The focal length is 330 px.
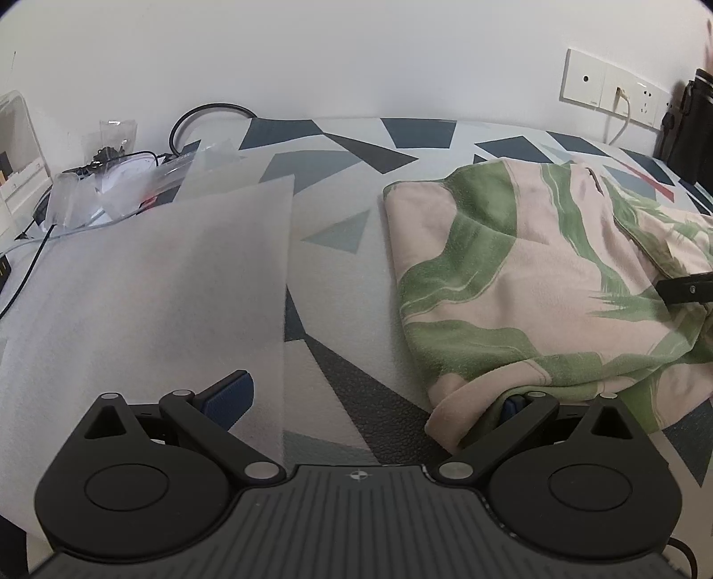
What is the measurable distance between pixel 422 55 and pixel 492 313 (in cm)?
38.6

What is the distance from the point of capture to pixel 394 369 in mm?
165

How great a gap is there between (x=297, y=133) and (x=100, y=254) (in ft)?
0.896

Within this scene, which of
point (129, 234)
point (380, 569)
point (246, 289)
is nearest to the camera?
point (380, 569)

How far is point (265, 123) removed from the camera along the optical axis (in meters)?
0.403

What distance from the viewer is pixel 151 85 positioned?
345 mm

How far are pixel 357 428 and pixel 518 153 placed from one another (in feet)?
1.209

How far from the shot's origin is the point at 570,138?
0.411 m

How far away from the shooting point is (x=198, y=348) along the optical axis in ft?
0.574

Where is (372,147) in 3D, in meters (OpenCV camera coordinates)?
(0.017, -0.163, 0.342)

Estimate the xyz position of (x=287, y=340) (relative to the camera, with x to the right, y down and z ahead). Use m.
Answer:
(-0.038, 0.025, 0.178)

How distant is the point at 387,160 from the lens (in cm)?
32.1

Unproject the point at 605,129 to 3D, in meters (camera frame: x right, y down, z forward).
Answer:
(0.444, -0.295, 0.414)

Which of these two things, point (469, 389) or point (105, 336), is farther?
point (105, 336)

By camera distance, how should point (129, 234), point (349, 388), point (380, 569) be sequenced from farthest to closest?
point (129, 234) > point (349, 388) > point (380, 569)

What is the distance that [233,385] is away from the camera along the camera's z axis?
0.115 meters

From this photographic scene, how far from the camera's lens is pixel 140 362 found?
167mm

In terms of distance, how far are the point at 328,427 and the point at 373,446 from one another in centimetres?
2.2

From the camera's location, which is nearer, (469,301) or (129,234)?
(469,301)

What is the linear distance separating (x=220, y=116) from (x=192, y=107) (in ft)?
0.162

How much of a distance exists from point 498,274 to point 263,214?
187mm

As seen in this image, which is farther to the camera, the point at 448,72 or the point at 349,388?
the point at 448,72

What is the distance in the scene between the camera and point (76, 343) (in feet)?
0.563
